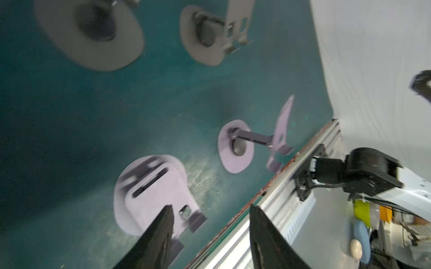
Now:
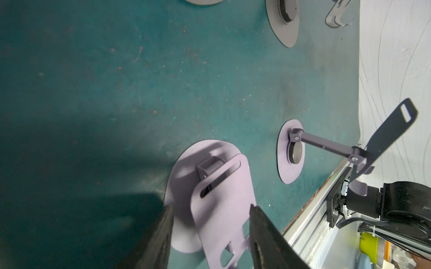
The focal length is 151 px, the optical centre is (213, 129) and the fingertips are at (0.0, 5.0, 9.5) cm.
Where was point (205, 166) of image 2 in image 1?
[140, 176]
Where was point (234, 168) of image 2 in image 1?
[162, 173]
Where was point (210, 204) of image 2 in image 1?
[142, 202]
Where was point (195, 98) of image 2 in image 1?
[127, 131]
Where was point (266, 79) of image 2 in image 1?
[195, 97]
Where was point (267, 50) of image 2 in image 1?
[192, 75]
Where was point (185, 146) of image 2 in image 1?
[124, 165]
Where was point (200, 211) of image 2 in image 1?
[134, 206]
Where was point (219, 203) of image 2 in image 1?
[150, 200]
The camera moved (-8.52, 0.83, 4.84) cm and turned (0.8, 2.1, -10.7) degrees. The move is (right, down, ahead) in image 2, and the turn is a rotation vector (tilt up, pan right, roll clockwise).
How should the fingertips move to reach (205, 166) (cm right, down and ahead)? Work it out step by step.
In image 1: (140, 176)
Lens distortion: small
Without the rotation = (140, 176) rotated by (-0.8, -2.1, 10.7) degrees = (125, 164)
Parallax in x = 125 - 205 = -80 px
Pixels from centre = 125 - 213 = -88 px
Depth = (focal length * move right - pixels from centre * move ahead) / parallax = (151 * (-8.52) - (-88) * 4.84) / (-80) = (-1286.52 - (-425.92)) / (-80) = -860.6 / (-80) = 10.8 cm
Right of the camera ≈ -0.5 cm
Down from the camera ≈ 2.5 cm
Offset = (right, down, depth) - fingertips = (-0.5, 2.5, 10.8) - (0.0, 5.0, 9.5) = (-0.5, -2.5, 1.3) cm
Is that point where the fingertips would close? no
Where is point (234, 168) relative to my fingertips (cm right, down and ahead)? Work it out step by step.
In image 1: (162, 173)
Lens distortion: small
Without the rotation = (162, 173) rotated by (-0.8, -2.1, 10.7) degrees = (148, 165)
Parallax in x = 148 - 234 = -86 px
Pixels from centre = 148 - 213 = -65 px
Depth = (focal length * move right - pixels from centre * move ahead) / parallax = (151 * (-8.52) - (-65) * 4.84) / (-86) = (-1286.52 - (-314.6)) / (-86) = -971.92 / (-86) = 11.3 cm
Right of the camera ≈ 1.6 cm
Down from the camera ≈ 2.7 cm
Offset = (right, down, depth) - fingertips = (1.6, 2.7, 11.3) - (0.0, 5.0, 9.5) = (1.6, -2.3, 1.8) cm
Is that point where the fingertips would close? no
